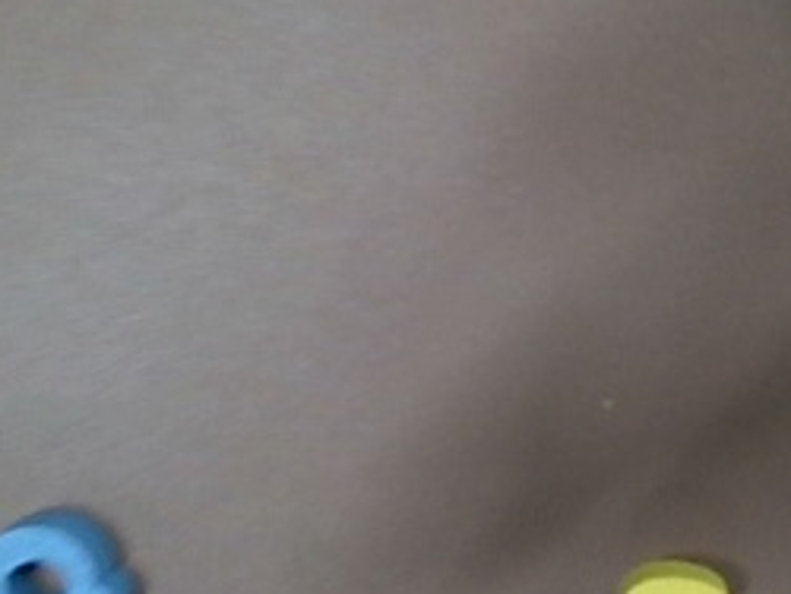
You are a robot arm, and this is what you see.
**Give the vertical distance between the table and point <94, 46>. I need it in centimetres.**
It's 0.0 cm up.

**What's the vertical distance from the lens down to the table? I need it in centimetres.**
The camera is at 21.1 cm.

